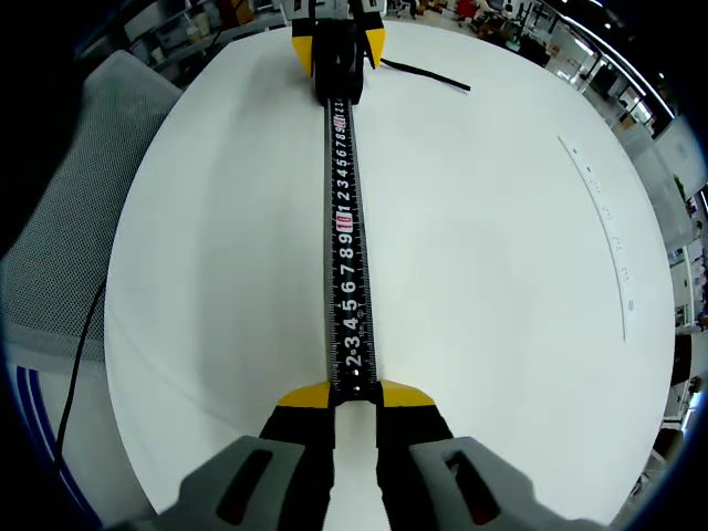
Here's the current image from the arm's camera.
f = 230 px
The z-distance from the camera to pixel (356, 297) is 13 cm.
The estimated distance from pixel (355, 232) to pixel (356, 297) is 4 cm.
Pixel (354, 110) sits 18 cm from the camera.
